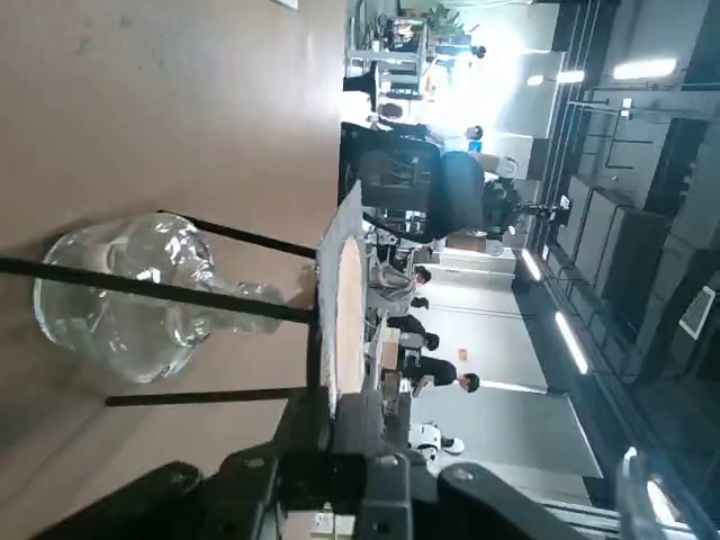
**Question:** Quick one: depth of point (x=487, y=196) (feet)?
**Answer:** ~6.7 ft

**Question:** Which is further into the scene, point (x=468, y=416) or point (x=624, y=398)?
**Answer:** Point (x=468, y=416)

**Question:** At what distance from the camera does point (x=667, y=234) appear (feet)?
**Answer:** ~13.7 ft

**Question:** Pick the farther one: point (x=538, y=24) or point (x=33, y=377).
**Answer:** Point (x=538, y=24)

